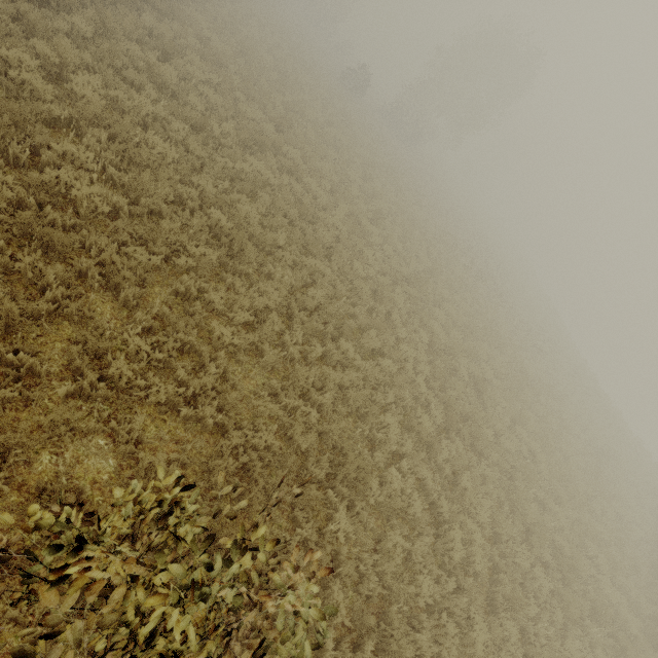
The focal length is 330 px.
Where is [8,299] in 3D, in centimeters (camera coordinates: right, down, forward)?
(-380, -35, 391)

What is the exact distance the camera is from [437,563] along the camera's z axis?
652cm

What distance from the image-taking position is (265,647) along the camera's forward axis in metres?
2.38

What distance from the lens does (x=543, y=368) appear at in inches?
781

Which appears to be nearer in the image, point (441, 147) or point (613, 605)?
point (613, 605)

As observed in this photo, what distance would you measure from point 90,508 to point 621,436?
31.4 m

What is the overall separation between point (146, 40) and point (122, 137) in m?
6.75

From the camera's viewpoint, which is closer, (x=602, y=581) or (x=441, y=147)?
(x=602, y=581)

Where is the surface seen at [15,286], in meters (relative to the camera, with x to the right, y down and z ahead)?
(-4.22, -0.57, 4.43)

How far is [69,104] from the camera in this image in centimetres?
700

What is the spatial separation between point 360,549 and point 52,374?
5311 mm

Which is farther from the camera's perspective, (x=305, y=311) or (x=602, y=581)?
(x=602, y=581)

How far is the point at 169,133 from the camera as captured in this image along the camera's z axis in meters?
8.34

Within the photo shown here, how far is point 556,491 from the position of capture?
1112 centimetres

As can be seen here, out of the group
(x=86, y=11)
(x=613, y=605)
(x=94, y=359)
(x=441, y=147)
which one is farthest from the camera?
(x=441, y=147)

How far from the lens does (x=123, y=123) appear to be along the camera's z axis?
6980 mm

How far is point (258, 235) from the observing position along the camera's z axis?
8.08 meters

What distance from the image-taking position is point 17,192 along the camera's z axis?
189 inches

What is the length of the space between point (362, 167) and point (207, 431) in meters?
18.2

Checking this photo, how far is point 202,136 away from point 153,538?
10.1 m

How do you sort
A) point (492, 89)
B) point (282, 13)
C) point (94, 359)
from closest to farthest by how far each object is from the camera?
point (94, 359)
point (282, 13)
point (492, 89)

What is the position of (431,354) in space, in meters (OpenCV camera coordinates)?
(3.48, 0.86, 11.20)
